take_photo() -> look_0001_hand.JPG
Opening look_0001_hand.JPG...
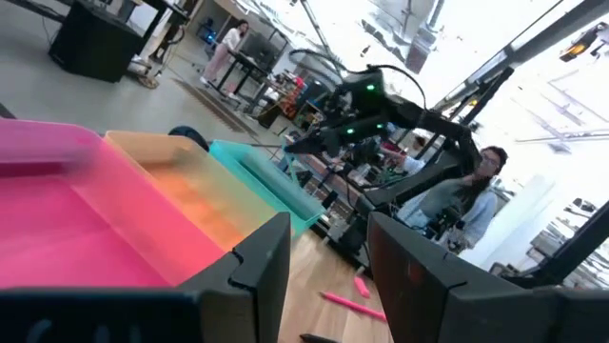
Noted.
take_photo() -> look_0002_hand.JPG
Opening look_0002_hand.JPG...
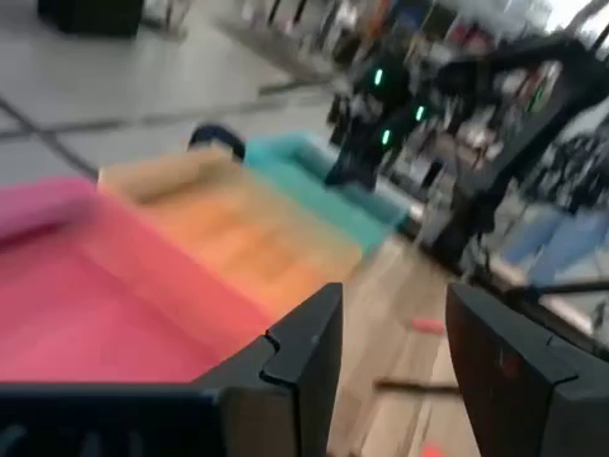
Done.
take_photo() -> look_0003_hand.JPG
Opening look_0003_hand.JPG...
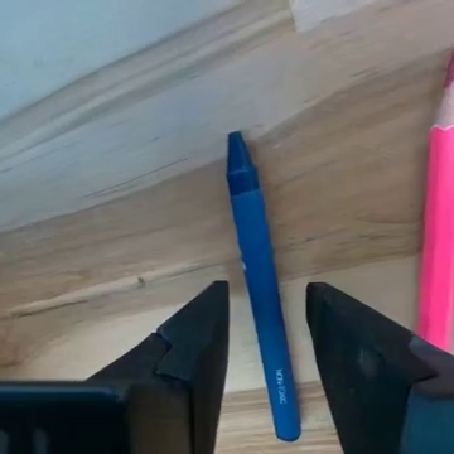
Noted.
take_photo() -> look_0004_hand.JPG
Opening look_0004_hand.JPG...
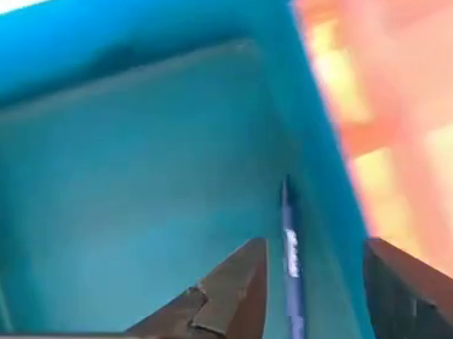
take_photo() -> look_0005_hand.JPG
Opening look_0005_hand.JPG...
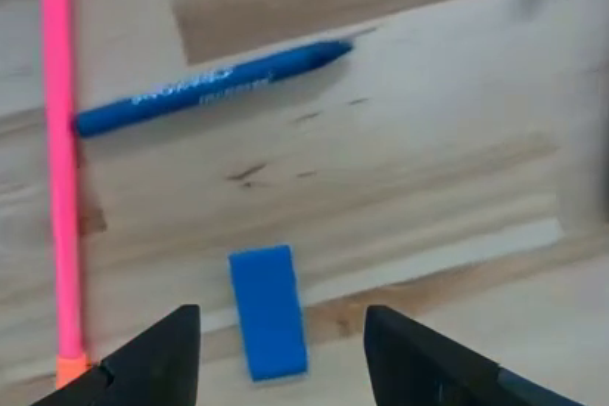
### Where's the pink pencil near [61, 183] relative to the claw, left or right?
left

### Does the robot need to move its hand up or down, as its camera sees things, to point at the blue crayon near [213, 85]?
up

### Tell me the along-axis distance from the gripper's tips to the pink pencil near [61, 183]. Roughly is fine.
2 inches

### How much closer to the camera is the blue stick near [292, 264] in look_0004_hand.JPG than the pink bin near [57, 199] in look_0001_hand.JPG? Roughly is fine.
5 inches

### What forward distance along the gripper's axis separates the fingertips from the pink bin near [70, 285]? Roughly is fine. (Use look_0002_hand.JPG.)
9 inches

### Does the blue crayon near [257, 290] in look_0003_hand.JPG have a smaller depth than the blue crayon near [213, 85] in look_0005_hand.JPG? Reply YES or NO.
YES

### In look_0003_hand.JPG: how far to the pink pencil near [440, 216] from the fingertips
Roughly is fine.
2 inches

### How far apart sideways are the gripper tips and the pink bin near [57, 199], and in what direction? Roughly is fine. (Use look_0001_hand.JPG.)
left 11 inches

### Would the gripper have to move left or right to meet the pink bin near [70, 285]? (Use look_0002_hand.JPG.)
left

